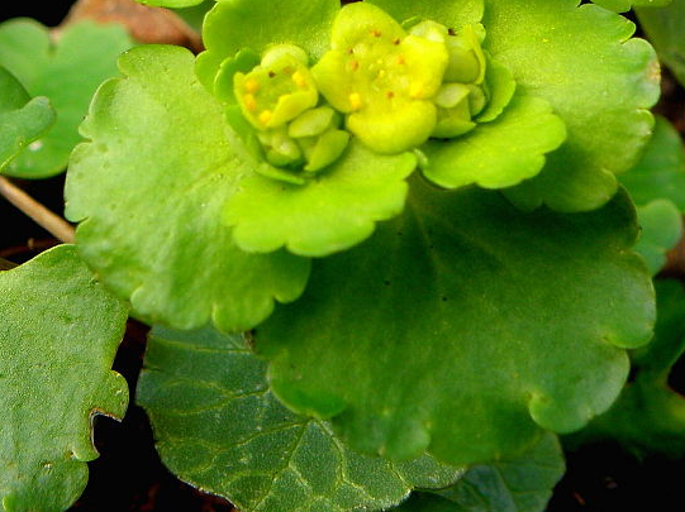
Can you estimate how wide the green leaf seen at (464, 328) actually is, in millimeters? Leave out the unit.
27

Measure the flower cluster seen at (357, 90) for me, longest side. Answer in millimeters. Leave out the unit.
17

